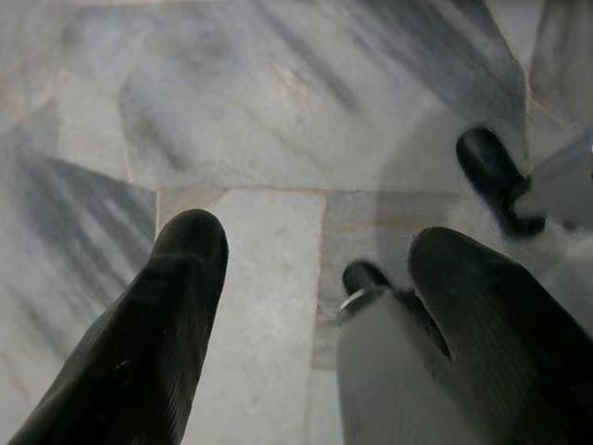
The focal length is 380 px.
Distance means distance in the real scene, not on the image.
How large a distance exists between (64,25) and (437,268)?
788mm

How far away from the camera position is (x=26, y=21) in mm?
650

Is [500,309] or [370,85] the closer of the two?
[500,309]

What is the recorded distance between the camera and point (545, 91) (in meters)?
0.579

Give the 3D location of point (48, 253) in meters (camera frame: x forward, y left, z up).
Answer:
(0.678, 0.455, -0.056)

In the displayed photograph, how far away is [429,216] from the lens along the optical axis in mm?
606

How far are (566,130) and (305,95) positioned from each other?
414 mm

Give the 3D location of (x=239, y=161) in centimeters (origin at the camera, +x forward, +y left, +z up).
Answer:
(62.4, 9.9, 10.1)

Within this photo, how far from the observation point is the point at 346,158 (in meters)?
0.609

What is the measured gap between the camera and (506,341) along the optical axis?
65 millimetres

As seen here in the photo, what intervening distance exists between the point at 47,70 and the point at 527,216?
2.724 feet

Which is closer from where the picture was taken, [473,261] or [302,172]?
[473,261]

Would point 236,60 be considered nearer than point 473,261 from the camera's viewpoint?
No

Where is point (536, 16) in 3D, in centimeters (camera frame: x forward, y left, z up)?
(57.1, -36.4, 31.7)

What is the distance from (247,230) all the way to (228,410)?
32.1 cm

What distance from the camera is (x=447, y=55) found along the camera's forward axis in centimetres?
58.5

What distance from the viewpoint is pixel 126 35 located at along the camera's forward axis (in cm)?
63.1

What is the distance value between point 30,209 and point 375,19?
682 mm

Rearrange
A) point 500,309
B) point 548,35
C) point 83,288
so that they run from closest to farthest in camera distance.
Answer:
1. point 500,309
2. point 548,35
3. point 83,288

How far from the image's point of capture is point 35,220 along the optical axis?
0.675 meters

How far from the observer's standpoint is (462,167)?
1.946 ft

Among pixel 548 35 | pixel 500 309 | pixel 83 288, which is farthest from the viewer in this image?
pixel 83 288

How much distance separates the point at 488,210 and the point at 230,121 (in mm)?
444
